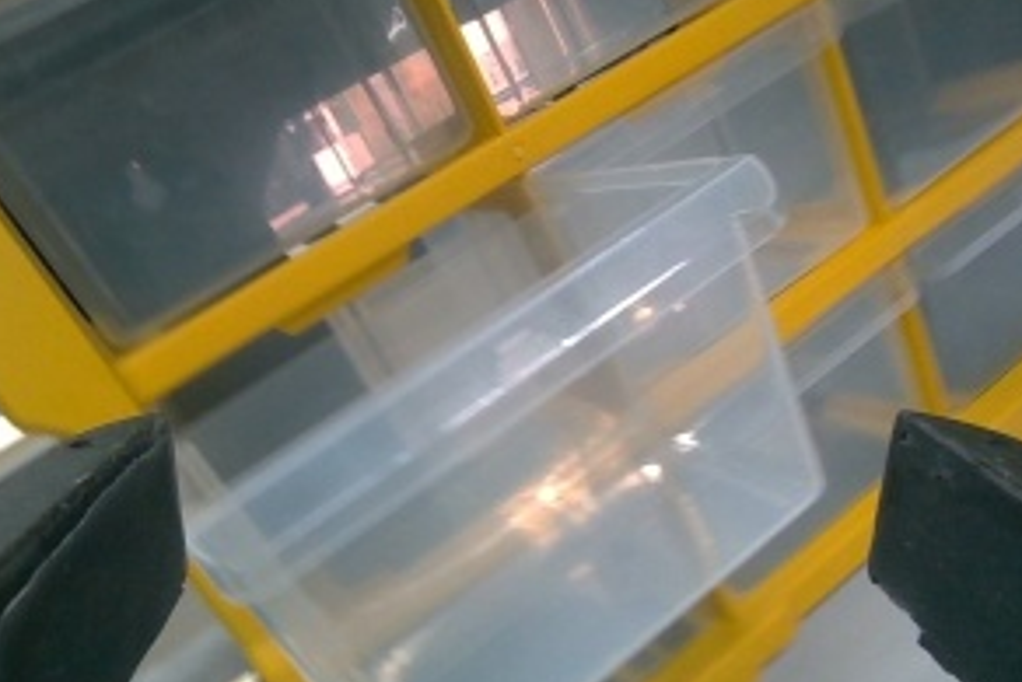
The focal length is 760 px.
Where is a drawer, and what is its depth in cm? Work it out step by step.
Position in the image: (467, 543)
Endpoints: (285, 645), (750, 274)
Span in the image = √((750 - 285)² + (645 - 274)²) = 595 px
Real span ≈ 11.3 cm
Depth = focal length · real span / span in the image = 760 · 11.3 / 595 = 14.4 cm
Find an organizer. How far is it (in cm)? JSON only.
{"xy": [369, 218], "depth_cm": 19.9}
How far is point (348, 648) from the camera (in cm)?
14.4
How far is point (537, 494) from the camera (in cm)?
15.5
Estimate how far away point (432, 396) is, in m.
0.121
